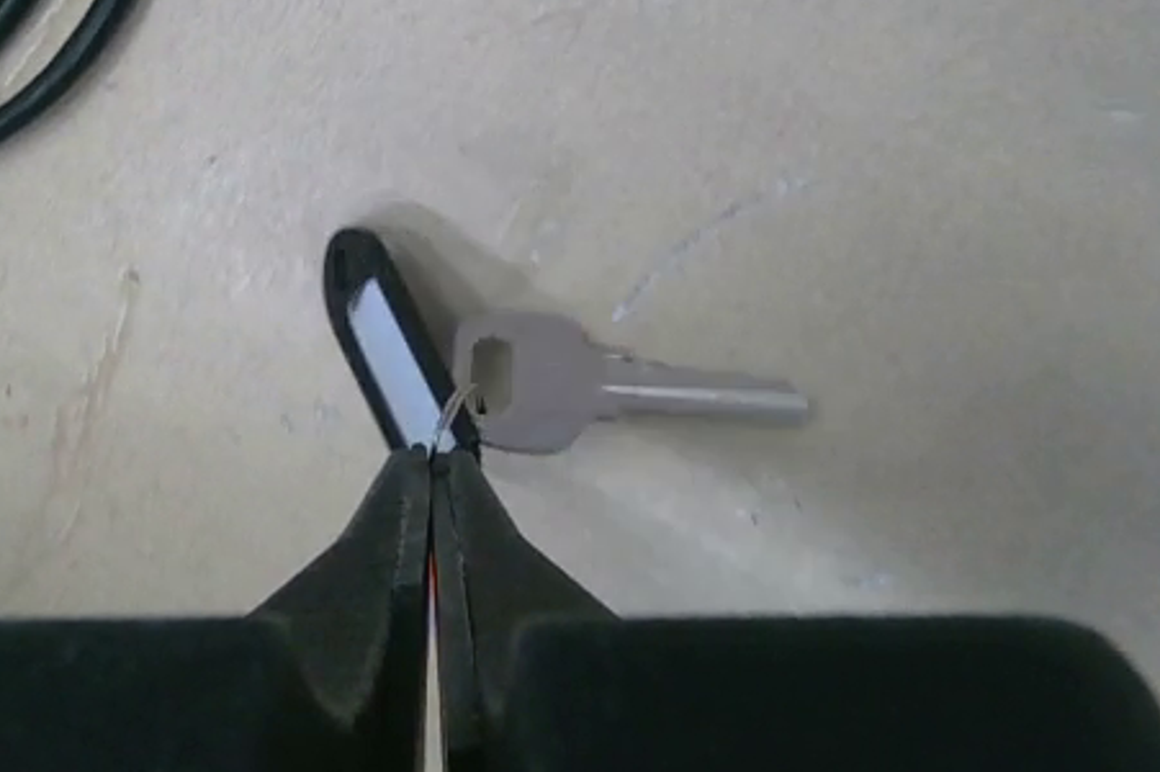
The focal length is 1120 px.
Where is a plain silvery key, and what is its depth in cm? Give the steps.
Position in the image: (551, 382)
Opposite edges: (456, 382), (780, 382)
Apparent size = 780 - 456 = 324 px
Actual size ≈ 5.0 cm
Distance = focal length * actual size / apparent size = 1120 * 5.0 / 324 = 17.3 cm
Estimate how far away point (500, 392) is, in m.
0.176
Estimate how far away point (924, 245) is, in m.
0.158
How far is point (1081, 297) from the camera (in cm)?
15.3
